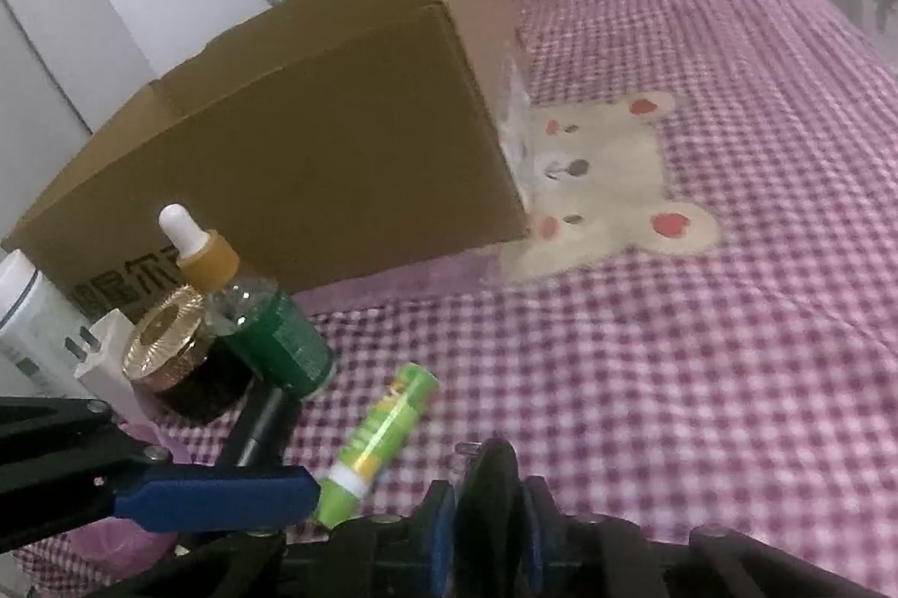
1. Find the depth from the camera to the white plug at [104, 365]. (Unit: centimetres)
23.2
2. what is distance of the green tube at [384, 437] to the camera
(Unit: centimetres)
18.8
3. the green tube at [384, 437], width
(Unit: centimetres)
1.6
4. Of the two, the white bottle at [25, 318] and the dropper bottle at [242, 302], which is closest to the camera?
dropper bottle
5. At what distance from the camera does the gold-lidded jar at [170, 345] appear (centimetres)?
21.7
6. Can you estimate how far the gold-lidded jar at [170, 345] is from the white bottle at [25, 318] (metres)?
0.111
